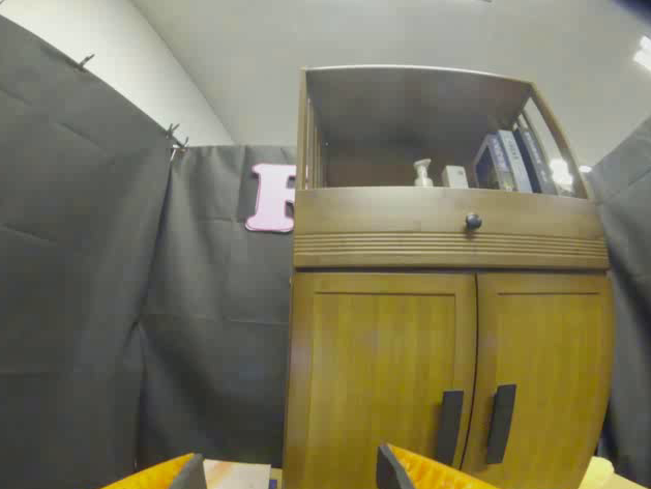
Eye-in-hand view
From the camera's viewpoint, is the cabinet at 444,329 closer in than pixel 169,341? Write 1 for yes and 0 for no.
1

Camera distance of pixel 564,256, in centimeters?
50.2 centimeters.

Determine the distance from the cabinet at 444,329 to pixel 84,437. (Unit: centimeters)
100.1 centimeters.

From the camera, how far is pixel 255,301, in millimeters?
999 millimeters.

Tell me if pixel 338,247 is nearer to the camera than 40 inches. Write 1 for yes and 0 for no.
1

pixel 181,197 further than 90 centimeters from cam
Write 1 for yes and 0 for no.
1

